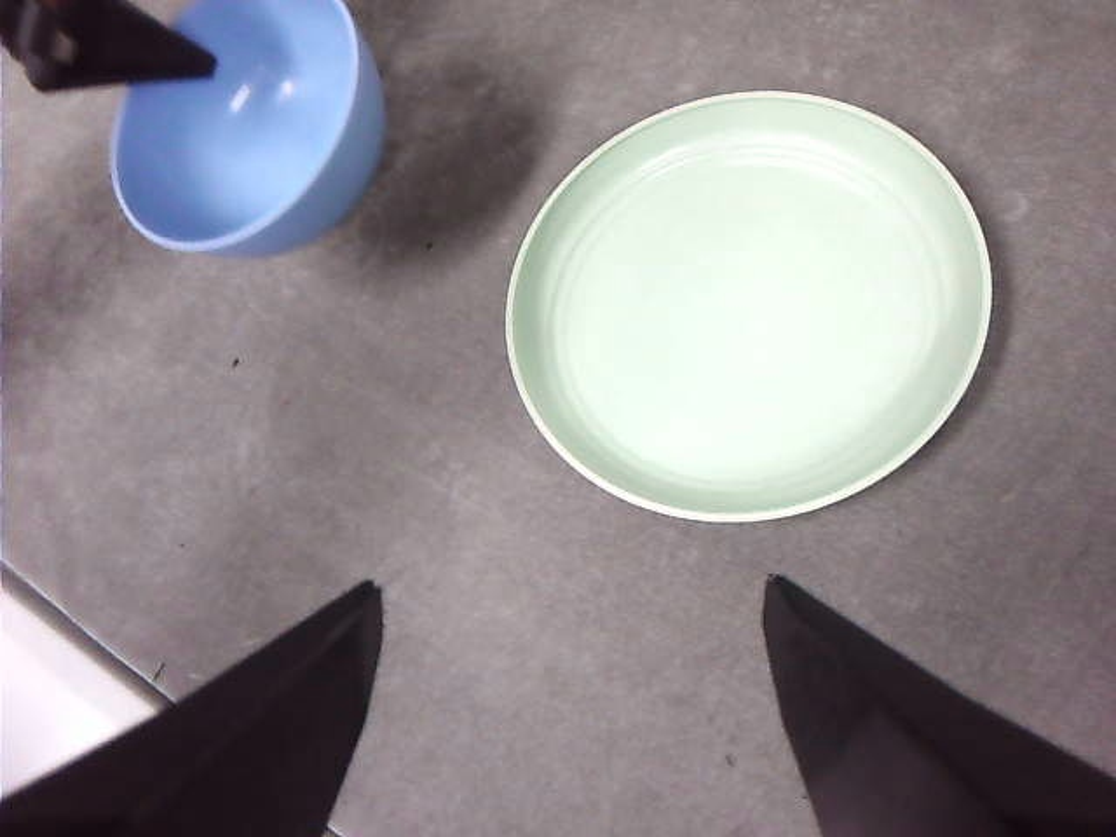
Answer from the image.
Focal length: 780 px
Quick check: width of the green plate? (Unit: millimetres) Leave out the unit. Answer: 200
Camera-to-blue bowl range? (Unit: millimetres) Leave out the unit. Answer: 398
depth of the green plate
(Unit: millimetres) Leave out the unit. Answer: 353
